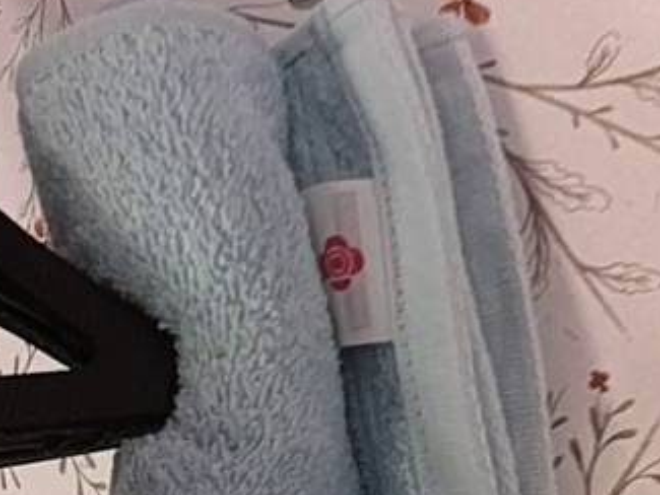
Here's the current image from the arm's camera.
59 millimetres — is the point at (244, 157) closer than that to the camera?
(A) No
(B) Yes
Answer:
A
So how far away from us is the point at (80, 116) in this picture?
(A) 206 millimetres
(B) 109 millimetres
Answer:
B
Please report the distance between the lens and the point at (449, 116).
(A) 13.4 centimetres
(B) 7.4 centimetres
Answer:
A
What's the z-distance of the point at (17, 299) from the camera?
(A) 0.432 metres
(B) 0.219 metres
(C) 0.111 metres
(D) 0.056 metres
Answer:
C
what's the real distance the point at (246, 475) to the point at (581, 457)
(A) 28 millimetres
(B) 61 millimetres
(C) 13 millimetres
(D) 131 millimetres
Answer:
B
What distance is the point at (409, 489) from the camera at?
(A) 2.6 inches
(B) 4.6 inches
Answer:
B
